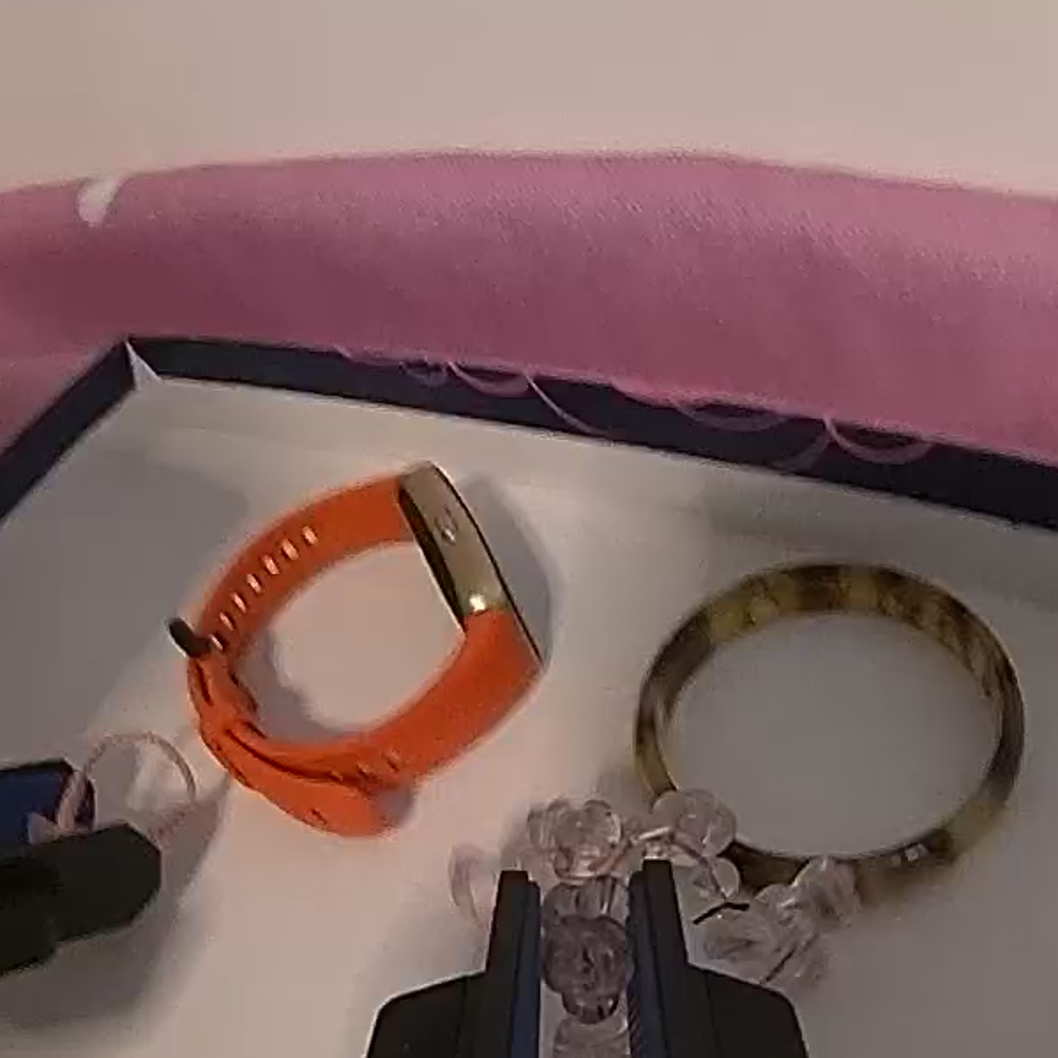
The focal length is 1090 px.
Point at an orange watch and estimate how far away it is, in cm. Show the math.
Position in the image: (338, 783)
Edges: (228, 772), (479, 531)
Apparent size = √((479 − 228)² + (772 − 531)²) = 348 px
Actual size ≈ 5.9 cm
Distance = focal length × actual size ÷ apparent size = 1090 × 5.9 ÷ 348 = 18.5 cm
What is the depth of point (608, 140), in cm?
24.8
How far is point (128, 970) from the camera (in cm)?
17.0
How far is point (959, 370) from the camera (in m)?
0.216
